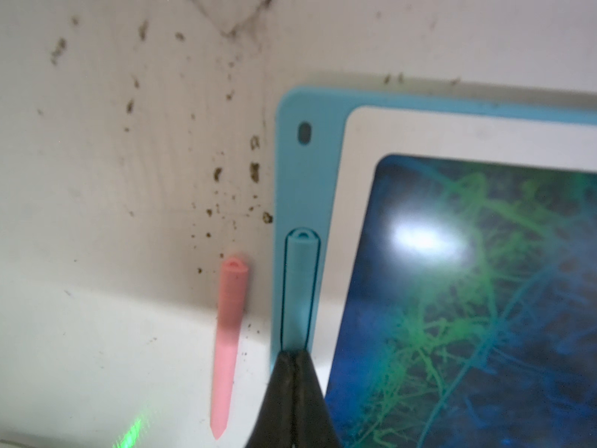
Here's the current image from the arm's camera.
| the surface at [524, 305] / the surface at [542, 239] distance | 2.3 centimeters. |
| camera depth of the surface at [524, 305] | 7.7 centimeters. |
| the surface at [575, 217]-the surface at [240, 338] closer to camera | The surface at [575, 217]. |
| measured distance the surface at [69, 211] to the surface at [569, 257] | 14.6 centimeters. |
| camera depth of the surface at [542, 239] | 6.7 centimeters. |
